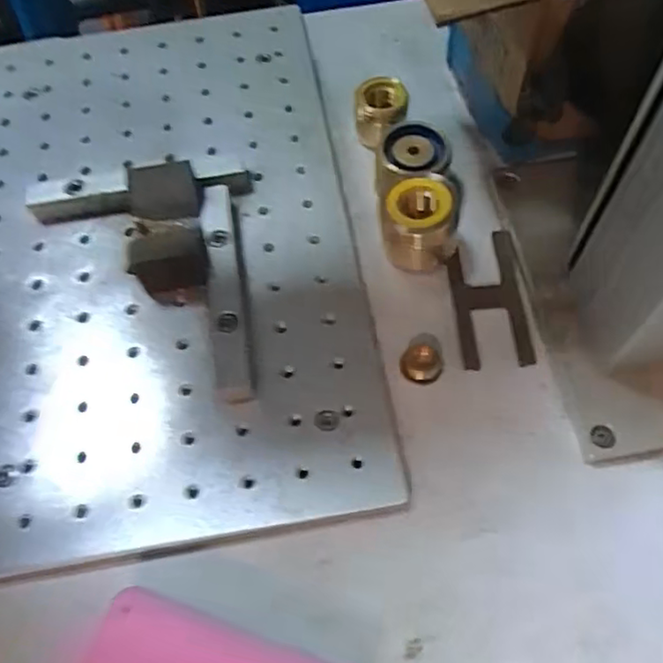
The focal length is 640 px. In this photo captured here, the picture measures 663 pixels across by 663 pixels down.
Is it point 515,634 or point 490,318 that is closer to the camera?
point 515,634

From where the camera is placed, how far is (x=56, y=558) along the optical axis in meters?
0.28

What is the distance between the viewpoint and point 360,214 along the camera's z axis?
1.194 feet

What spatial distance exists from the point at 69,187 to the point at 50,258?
0.04m

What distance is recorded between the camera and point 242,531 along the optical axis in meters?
0.28

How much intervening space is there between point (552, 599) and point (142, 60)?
388 mm

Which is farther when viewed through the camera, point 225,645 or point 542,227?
point 542,227

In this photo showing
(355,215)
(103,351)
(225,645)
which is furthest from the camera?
(355,215)

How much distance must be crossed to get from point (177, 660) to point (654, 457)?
8.77 inches

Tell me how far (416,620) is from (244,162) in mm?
260

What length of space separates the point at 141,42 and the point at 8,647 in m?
0.36

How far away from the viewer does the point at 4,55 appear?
42.8 cm

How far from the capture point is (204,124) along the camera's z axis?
0.39 metres

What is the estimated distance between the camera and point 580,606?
0.866 ft

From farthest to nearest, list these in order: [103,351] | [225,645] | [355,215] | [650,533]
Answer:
[355,215], [103,351], [650,533], [225,645]

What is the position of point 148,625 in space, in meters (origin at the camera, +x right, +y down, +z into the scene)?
(-0.070, 0.113, 0.247)

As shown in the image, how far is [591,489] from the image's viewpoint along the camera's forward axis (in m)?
0.29

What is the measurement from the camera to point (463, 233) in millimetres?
360

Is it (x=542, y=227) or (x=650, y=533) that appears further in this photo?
(x=542, y=227)

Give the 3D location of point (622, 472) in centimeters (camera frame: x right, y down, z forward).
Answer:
(13.2, 6.4, 29.1)

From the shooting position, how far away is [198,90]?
404 millimetres

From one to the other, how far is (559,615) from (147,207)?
0.28 m

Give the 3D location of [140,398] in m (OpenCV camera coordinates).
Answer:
(-0.093, 0.033, 0.312)
